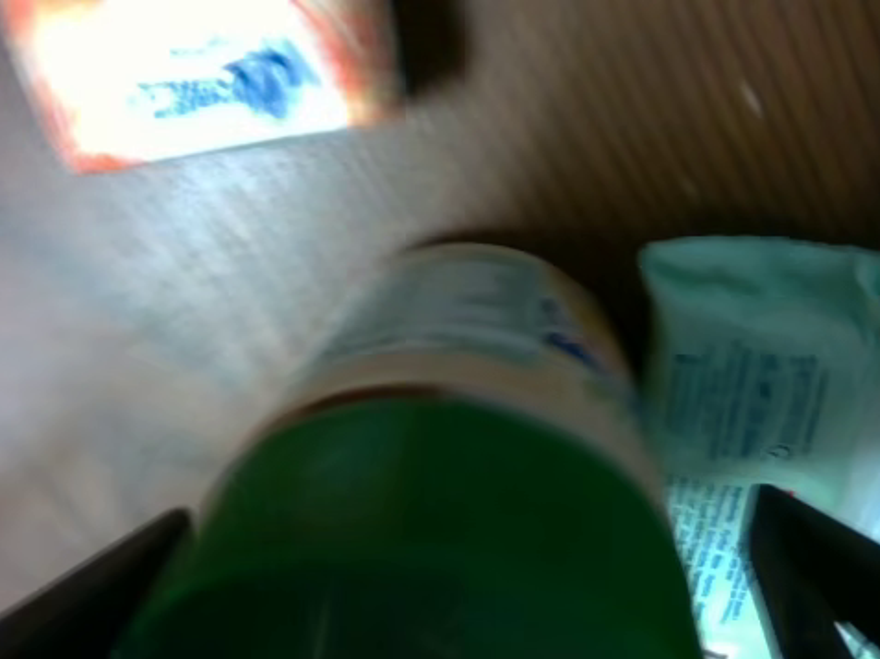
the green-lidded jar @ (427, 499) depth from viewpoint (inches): 2.4
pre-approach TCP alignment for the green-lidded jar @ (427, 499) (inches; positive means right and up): [-0.1, +1.2]
